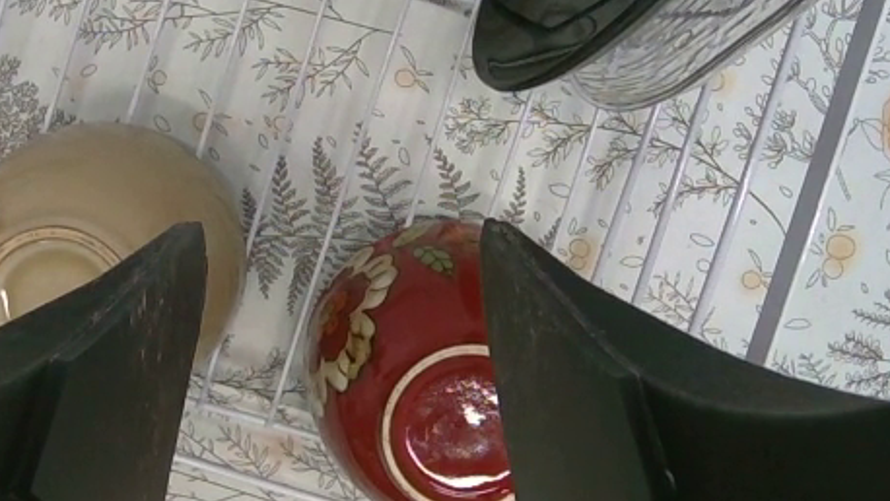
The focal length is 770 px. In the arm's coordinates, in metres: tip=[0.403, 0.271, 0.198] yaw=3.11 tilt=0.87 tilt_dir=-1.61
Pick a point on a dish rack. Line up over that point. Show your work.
Dish rack: at (595, 200)
Spot straight below the gripper: (343, 185)
Offset right in the picture ~ 0.109 m
Offset up in the picture ~ -0.008 m
Picture right, in the arm's axes = (cos(yaw), sin(yaw)) = (cos(3.11), sin(3.11)) = (-1.000, 0.032)
Picture up, in the arm's axes = (-sin(yaw), cos(yaw)) = (-0.032, -1.000)
Move = offset right * picture right + offset up * picture up = 0.109 * (-1.000, 0.032) + (-0.008) * (-0.032, -1.000) = (-0.109, 0.011) m
Target = tip + move = (0.403, 0.271) + (-0.109, 0.011) = (0.294, 0.282) m
Distance to move = sqrt((-0.109)**2 + 0.011**2) = 0.110 m
Lined up before moving (within 0.02 m)? 0.110 >= 0.02, so no
